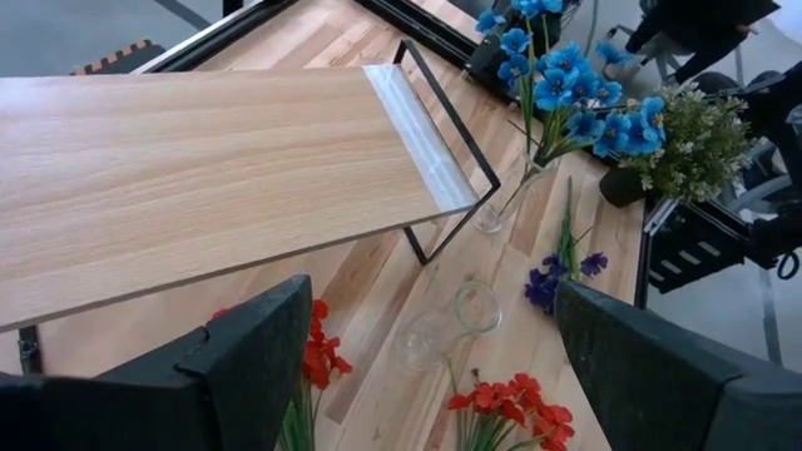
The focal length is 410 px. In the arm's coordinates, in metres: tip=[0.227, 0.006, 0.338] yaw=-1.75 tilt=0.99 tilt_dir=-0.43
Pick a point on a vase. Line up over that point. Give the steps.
Vase: at (427, 338)
Going straight down, the gripper lands at: (312, 418)
Gap right in the image ≈ 0.143 m
Gap up in the image ≈ 0.114 m
Image right, in the arm's axes = (cos(yaw), sin(yaw)) = (cos(-1.75), sin(-1.75)) = (-0.178, -0.984)
Image up, in the arm's axes = (-sin(yaw), cos(yaw)) = (0.984, -0.178)
Move = gap right × image right + gap up × image up = 0.143 × (-0.178, -0.984) + 0.114 × (0.984, -0.178) = (0.087, -0.161) m
Goal = tip + move = (0.227, 0.006) + (0.087, -0.161) = (0.314, -0.155) m
Distance to move = √(0.087² + (-0.161)²) = 0.183 m
Lined up before moving (within 0.02 m)? 0.183 ≥ 0.02, so no
